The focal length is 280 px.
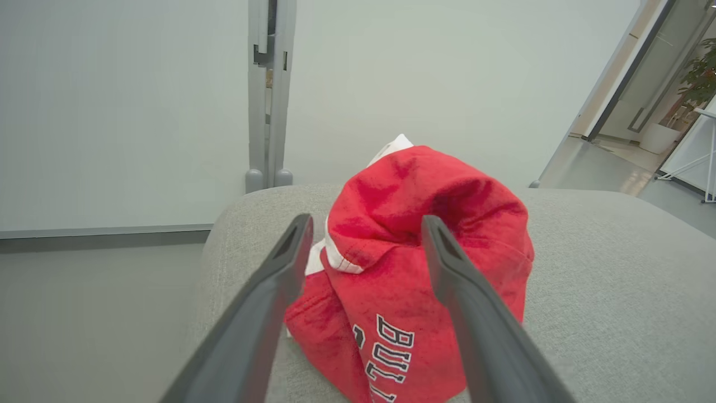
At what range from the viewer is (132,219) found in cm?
62.9

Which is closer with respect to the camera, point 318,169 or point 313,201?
point 313,201

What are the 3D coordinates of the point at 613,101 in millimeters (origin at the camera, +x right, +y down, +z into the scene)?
(2899, -1129, 2964)

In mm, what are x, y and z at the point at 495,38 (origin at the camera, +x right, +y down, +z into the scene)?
(339, -396, 655)

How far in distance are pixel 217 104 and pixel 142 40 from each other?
15.5 cm

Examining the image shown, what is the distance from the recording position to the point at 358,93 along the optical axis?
2.082 feet

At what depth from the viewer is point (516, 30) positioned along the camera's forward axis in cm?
65.6

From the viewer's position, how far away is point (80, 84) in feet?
1.513

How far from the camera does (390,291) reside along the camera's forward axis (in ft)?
0.533

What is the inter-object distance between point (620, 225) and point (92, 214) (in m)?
1.089

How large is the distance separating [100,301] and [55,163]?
290 mm

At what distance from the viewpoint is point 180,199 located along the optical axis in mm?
640

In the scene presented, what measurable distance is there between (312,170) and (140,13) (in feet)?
1.448

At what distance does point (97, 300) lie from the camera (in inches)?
21.18

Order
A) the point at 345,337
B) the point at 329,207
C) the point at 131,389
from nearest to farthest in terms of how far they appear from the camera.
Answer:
the point at 345,337
the point at 329,207
the point at 131,389

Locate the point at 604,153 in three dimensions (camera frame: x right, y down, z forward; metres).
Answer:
(2.790, -0.533, 2.986)

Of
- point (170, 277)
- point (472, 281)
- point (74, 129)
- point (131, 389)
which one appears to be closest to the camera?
point (472, 281)

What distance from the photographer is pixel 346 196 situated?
8.03 inches

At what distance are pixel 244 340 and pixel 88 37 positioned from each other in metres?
0.642

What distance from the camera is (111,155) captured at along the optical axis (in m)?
0.541

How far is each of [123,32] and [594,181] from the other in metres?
2.915

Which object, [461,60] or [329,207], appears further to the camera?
[461,60]
